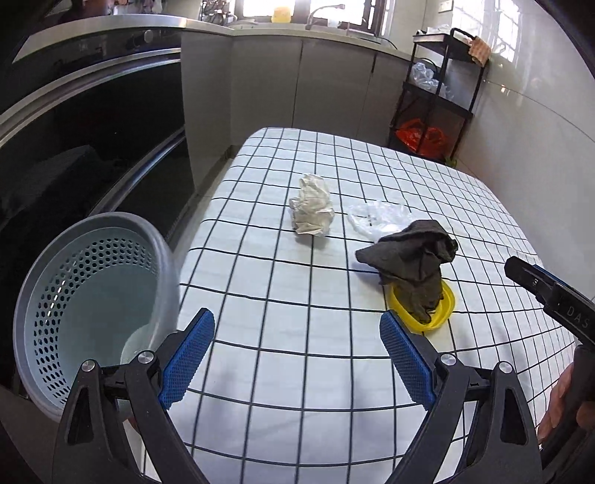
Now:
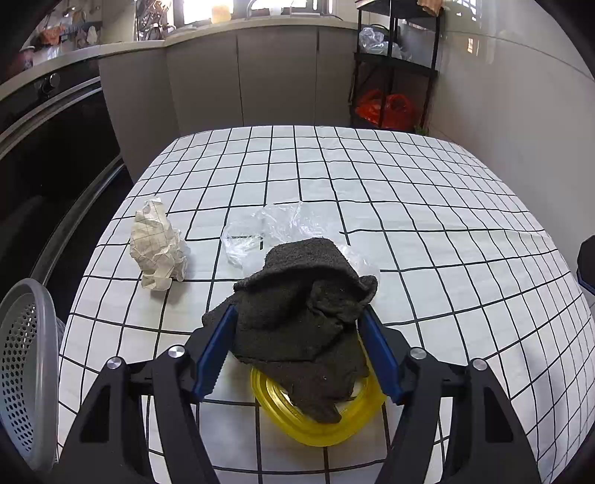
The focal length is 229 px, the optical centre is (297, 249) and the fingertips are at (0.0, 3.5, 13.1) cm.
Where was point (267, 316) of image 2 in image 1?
[410, 252]
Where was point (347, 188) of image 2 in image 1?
[412, 200]
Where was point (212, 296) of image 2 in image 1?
[348, 248]
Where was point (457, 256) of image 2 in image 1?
[476, 253]
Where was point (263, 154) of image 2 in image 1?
[349, 161]
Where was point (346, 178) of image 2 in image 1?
[410, 192]
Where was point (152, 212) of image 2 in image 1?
[315, 182]
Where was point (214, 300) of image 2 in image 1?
[350, 250]
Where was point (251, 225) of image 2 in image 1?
[364, 210]
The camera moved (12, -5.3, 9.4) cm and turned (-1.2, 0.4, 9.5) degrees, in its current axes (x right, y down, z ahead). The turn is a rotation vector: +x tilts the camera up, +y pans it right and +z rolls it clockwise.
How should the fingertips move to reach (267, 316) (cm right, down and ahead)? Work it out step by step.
In image 1: (410, 252)
Lens distortion: too large to triangulate
Depth by eye ≈ 10.8 cm
Right of the camera ≈ -1.5 cm
Down from the camera ≈ 3.3 cm
From the fingertips = (right, down, depth) − fingertips = (-1.5, 3.3, 10.8) − (0.0, 3.5, 13.1) = (-1.5, -0.2, -2.3) cm
Between the fingers? yes
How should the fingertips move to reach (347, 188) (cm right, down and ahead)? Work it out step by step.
In image 1: (412, 200)
Lens distortion: too large to triangulate
Depth by eye ≈ 25.7 cm
Right of the camera ≈ 5.9 cm
Down from the camera ≈ -7.0 cm
From the fingertips = (right, down, depth) − fingertips = (5.9, -7.0, 25.7) − (0.0, 3.5, 13.1) = (5.9, -10.5, 12.6) cm
Between the fingers? no
